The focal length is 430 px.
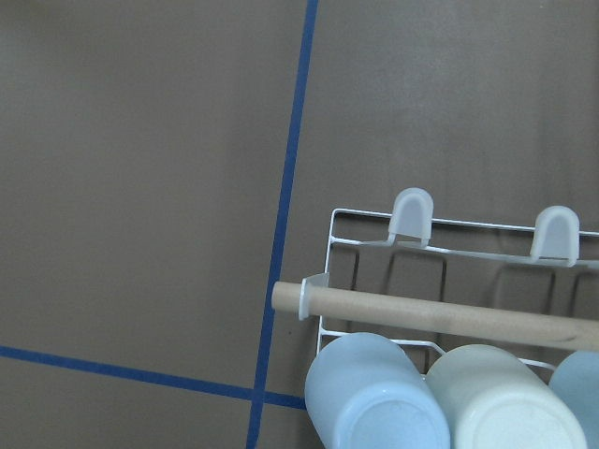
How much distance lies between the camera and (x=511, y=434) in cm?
19.8

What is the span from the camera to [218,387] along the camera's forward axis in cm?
37.7

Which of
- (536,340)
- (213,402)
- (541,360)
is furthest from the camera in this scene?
(213,402)

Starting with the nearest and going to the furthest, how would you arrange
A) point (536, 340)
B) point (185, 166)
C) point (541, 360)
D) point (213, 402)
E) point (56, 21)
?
point (536, 340) < point (541, 360) < point (213, 402) < point (185, 166) < point (56, 21)

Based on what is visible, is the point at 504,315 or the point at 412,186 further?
the point at 412,186

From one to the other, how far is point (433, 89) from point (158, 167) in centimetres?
26.1

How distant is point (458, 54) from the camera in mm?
382

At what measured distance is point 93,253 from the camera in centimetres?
40.8

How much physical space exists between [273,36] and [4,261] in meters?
0.34

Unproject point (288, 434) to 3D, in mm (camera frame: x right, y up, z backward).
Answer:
(-10, -178, -365)

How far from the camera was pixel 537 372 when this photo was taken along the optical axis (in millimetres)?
340

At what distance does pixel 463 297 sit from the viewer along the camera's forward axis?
35.7 cm

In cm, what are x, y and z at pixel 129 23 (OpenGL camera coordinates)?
(-17.1, 19.9, -43.1)

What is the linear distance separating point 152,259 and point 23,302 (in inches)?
5.31

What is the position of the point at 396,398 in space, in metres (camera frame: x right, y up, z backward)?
(0.045, -0.083, -0.205)

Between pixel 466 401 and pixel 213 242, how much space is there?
0.26m

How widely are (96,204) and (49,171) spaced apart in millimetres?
63

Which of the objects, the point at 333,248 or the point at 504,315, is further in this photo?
the point at 333,248

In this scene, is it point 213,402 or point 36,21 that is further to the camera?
point 36,21

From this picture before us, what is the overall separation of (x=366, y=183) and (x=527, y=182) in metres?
0.13

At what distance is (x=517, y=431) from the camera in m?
0.20

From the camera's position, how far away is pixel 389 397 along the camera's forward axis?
0.673 feet

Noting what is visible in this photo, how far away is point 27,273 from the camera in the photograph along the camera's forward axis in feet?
1.36
